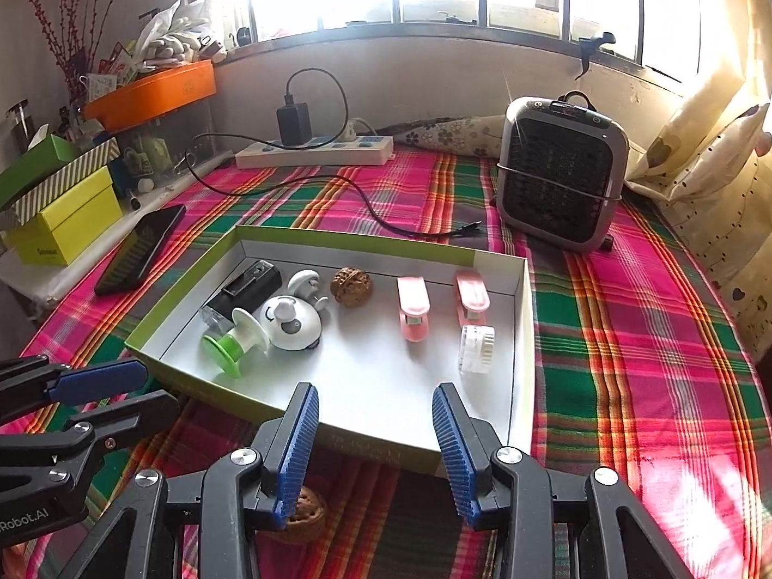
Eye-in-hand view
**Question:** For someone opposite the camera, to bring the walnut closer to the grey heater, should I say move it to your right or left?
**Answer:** left

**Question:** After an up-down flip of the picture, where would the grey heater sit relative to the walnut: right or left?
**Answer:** right

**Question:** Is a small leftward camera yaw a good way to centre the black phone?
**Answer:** yes

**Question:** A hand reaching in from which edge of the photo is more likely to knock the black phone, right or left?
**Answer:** left

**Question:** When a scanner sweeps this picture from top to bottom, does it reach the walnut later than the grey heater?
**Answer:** yes

